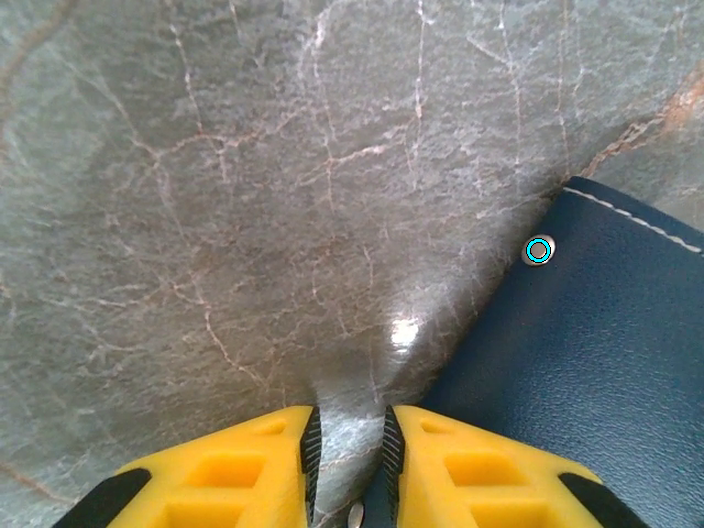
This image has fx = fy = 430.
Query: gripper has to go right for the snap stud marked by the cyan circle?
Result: Yes
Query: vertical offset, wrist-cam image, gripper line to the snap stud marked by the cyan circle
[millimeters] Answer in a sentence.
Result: In the gripper's frame, the snap stud marked by the cyan circle sits relative to its pointing line, up or down, at 37 millimetres up.
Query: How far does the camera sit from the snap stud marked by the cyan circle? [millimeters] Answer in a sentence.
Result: The snap stud marked by the cyan circle has a depth from the camera of 87 millimetres.
